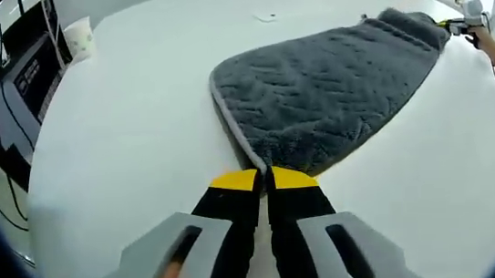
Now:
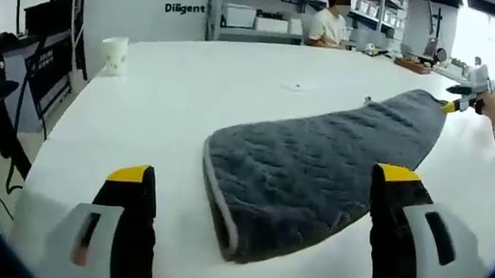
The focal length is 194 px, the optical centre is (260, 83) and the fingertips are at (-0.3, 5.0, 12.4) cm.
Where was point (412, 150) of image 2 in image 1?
[417, 63]
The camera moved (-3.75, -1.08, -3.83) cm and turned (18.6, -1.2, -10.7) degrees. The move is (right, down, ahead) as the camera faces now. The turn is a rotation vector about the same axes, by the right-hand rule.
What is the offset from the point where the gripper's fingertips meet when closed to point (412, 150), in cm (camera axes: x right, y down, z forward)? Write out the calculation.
Same point in image 1: (417, 63)
Lens distortion: too large to triangulate
Estimated depth ≈ 21.7 cm
Right of the camera ≈ 23.5 cm
Down from the camera ≈ 10.5 cm
Offset = (right, down, depth) - fingertips = (23.5, 10.5, 21.7) - (-0.3, 5.0, 12.4) = (23.8, 5.5, 9.3) cm
Between the fingers? no
